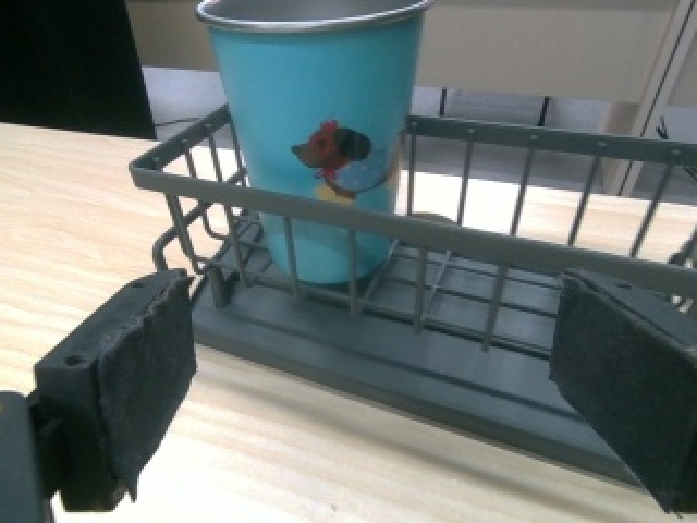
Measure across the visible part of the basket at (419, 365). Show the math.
Real span ≈ 13.7 cm
Edge pixels: (440, 422), (472, 123)
Span in pixels = √((472 - 440)² + (422 - 123)²) = 301 px
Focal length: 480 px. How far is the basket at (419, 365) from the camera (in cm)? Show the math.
Distance = focal length · real span / span in pixels = 480 · 13.7 / 301 = 21.8 cm
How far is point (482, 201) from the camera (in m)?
0.359
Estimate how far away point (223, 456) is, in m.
0.206
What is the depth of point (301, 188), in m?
0.183
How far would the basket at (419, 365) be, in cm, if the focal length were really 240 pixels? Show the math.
Distance = focal length · real span / span in pixels = 240 · 13.7 / 301 = 10.9 cm
